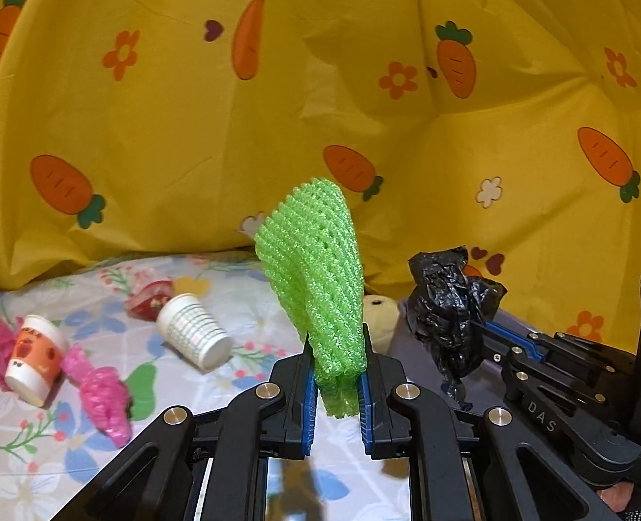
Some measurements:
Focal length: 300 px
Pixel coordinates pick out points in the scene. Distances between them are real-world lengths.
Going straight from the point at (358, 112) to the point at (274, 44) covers 22.5 cm.
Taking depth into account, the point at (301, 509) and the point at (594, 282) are 59.2 cm apart.
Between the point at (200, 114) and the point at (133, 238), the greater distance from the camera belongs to the point at (133, 238).
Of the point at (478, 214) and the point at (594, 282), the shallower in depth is the point at (594, 282).
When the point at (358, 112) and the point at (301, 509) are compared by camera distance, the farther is the point at (358, 112).
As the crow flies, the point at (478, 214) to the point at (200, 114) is 54.0 cm.
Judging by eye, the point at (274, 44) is 40.5 cm from the camera.
